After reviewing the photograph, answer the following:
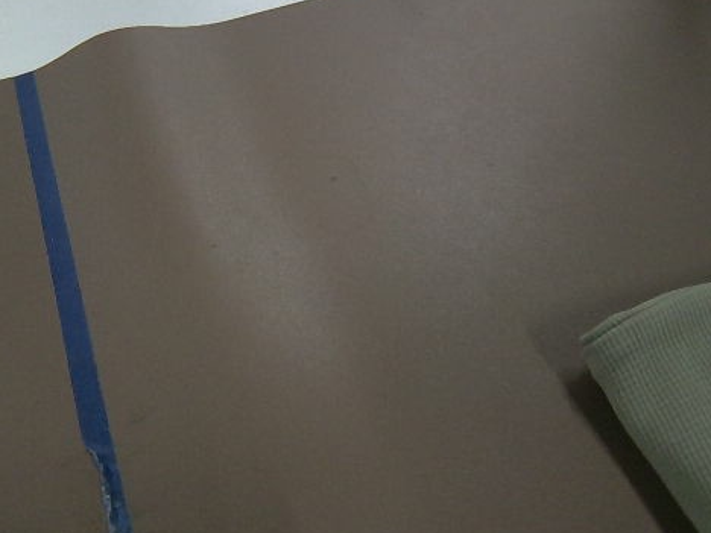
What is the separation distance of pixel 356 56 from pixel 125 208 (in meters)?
0.14

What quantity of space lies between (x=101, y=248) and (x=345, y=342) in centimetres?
11.2

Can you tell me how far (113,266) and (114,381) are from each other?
52mm

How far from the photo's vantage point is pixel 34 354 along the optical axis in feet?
0.88

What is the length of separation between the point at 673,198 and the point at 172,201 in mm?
218

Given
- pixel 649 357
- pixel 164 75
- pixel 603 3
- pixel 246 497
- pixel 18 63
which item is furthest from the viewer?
pixel 18 63

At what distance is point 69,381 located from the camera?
264 mm

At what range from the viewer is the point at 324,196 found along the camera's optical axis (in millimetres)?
310

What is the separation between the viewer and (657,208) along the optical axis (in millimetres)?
308

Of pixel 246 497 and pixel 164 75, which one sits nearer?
pixel 246 497

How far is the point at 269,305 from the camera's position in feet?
0.92

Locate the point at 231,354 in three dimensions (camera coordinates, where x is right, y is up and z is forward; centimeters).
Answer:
(-4.8, -3.4, 27.1)

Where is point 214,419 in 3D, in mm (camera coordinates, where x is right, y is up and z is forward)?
(-51, -56, 258)

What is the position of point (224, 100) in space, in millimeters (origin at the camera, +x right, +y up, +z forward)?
(-63, 80, 338)

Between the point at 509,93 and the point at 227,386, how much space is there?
0.19 meters

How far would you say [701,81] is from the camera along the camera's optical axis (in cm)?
34.7

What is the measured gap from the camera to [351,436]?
0.26 metres

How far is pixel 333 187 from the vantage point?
31.2cm

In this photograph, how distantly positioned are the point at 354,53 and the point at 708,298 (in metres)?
0.20

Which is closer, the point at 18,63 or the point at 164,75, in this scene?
the point at 164,75

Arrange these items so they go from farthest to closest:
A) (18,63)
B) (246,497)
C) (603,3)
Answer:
(18,63), (603,3), (246,497)

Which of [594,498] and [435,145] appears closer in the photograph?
[594,498]

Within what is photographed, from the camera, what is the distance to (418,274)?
0.951 ft
